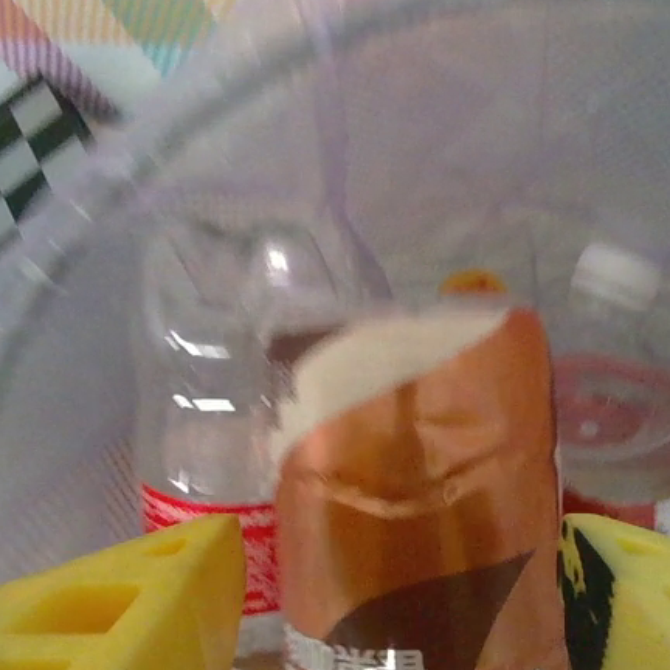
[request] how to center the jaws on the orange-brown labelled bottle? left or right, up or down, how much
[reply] Pointing the fingers straight at the orange-brown labelled bottle calls for a shift of 0.3 cm right and 1.0 cm up.
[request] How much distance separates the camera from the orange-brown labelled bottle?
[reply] The scene depth at the orange-brown labelled bottle is 10.2 cm.
